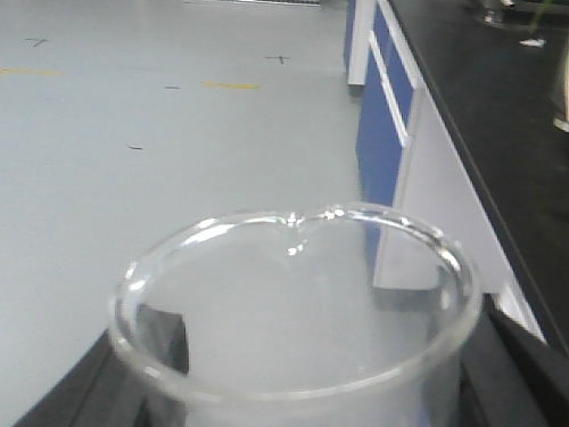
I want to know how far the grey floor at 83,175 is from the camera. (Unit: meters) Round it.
2.08 meters
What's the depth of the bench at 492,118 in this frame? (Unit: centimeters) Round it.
86 centimeters
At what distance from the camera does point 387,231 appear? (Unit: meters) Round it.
0.12 meters
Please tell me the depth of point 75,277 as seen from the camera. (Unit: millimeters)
1636 millimeters
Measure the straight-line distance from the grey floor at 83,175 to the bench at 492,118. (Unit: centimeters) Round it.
161 centimeters
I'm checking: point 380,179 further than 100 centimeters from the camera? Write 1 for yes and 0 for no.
1
